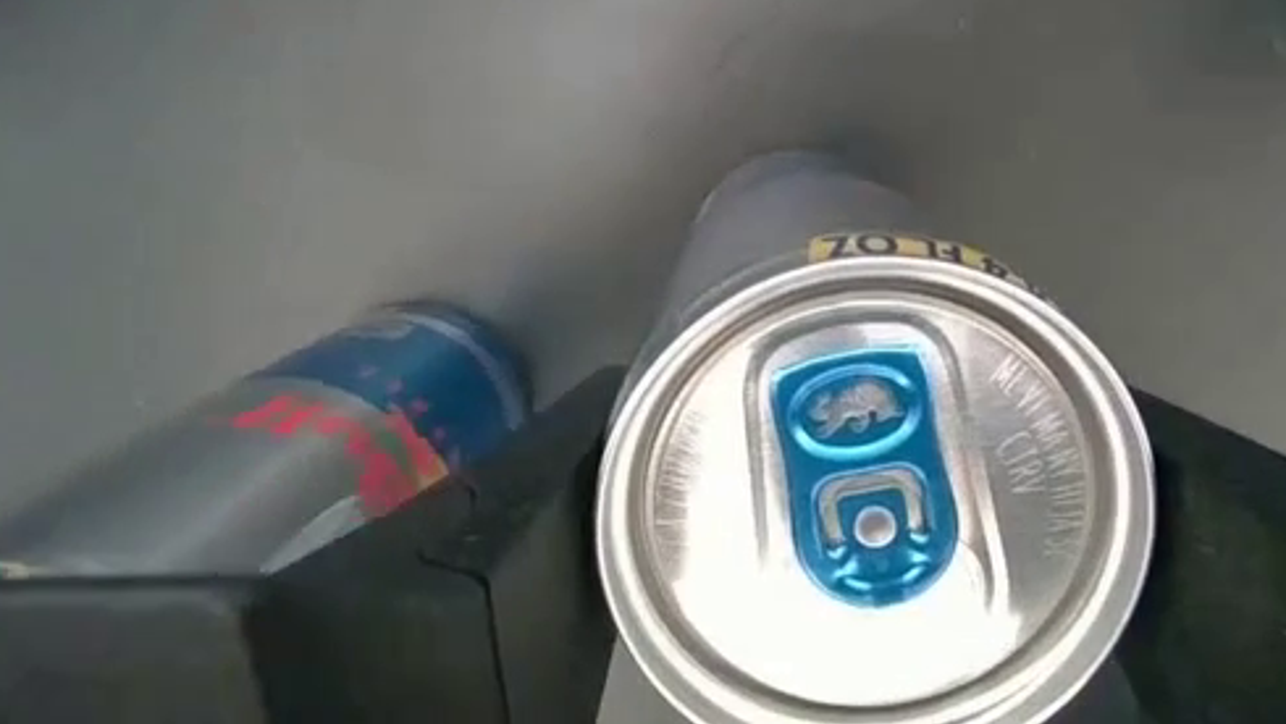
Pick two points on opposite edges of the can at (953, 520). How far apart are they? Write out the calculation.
Real span ~ 5.1 cm
Opposite edges: (632, 386), (1135, 597)
Apparent span = sqrt((1135 - 632)**2 + (597 - 386)**2) = 545 px
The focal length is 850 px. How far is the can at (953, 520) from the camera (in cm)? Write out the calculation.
Distance from the camera = focal length * real span / apparent span = 850 * 5.1 / 545 = 8.0 cm
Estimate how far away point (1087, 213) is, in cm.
21.1
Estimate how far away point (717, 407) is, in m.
0.07
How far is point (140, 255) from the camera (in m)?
0.20
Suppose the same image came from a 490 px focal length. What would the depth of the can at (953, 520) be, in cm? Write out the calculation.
Distance from the camera = focal length * real span / apparent span = 490 * 5.1 / 545 = 4.6 cm
